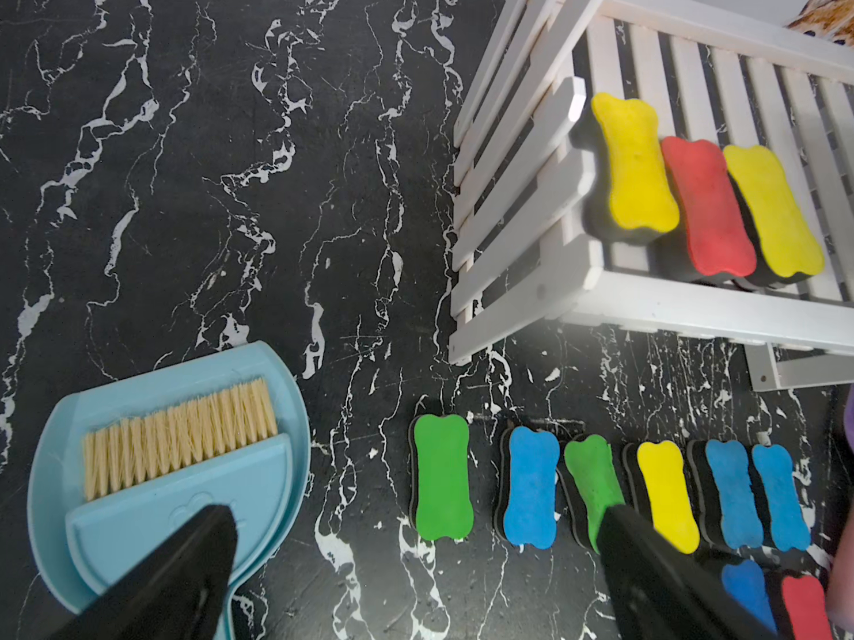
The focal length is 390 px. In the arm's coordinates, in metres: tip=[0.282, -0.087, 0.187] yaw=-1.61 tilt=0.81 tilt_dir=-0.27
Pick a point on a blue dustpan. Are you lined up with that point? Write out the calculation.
Blue dustpan: at (167, 483)
Going straight down, the gripper lands at: (359, 474)
Gap right in the image ≈ -0.111 m
Gap up in the image ≈ -0.001 m
Image right, in the arm's axes = (cos(yaw), sin(yaw)) = (cos(-1.61), sin(-1.61)) = (-0.039, -0.999)
Image up, in the arm's axes = (-sin(yaw), cos(yaw)) = (0.999, -0.039)
Move = gap right · image right + gap up · image up = -0.111 · (-0.039, -0.999) + (-0.001) · (0.999, -0.039) = (0.003, 0.111) m
New position = tip + move = (0.282, -0.087) + (0.003, 0.111) = (0.285, 0.024) m
Distance to move = √(0.003² + 0.111²) = 0.111 m
Lined up (within 0.02 m)? 0.111 ≥ 0.02, so no
